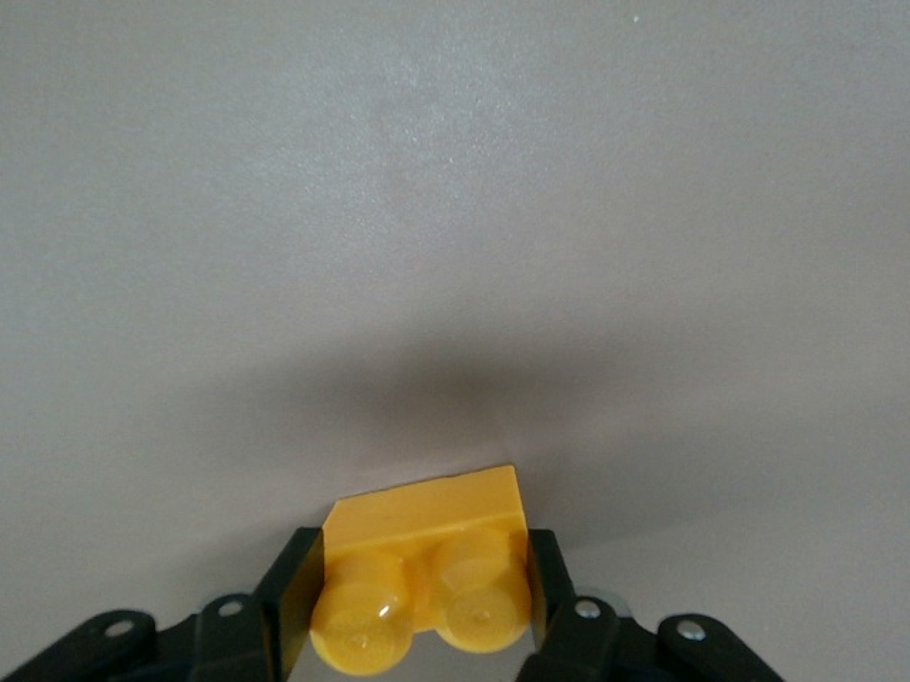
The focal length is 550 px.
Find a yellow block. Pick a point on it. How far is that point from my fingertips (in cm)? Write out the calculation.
Where the fingertips would meet: pixel (424, 555), depth ≈ 16.4 cm
Yellow block: pixel (428, 554), depth ≈ 14.6 cm
Forward = object depth - fingertip depth = 14.6 - 16.4 = -1.8 cm
Right of the fingertips ≈ 0.2 cm
Down from the fingertips ≈ -0.7 cm
Straight-line distance = √(forward² + right² + down²) = √((-1.8)² + 0.2² + (-0.7)²) = 1.9 cm
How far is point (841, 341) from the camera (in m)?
0.184
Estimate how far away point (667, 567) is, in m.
0.195
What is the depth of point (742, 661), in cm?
9.6
